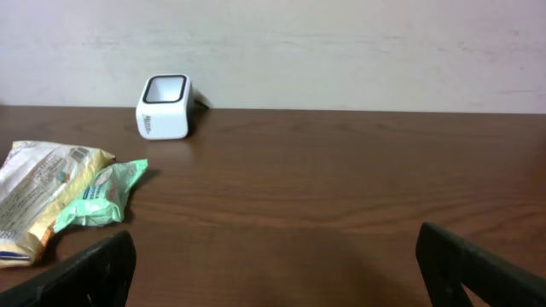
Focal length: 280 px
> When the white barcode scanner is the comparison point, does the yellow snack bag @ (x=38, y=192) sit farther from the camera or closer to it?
closer
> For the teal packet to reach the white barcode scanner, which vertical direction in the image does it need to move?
up
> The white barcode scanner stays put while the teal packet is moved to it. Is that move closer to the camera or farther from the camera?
farther
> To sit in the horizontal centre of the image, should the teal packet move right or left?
right
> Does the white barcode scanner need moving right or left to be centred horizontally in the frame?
right
